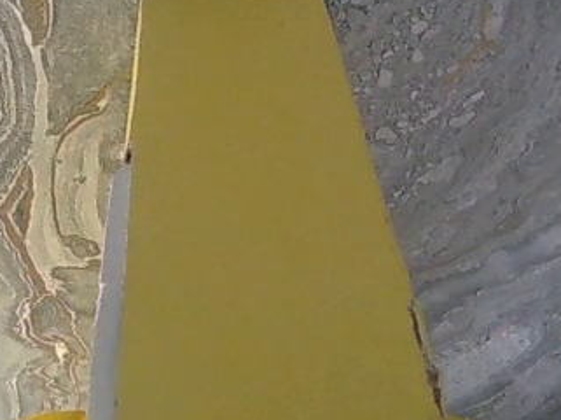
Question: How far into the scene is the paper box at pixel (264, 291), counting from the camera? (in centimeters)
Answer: The depth is 7.2 cm.

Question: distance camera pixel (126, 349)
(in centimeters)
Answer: Roughly 6.5 cm.

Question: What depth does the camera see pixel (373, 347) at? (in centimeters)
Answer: Maybe 7.0 cm.

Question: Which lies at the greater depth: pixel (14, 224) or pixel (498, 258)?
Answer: Pixel (498, 258) is deeper.

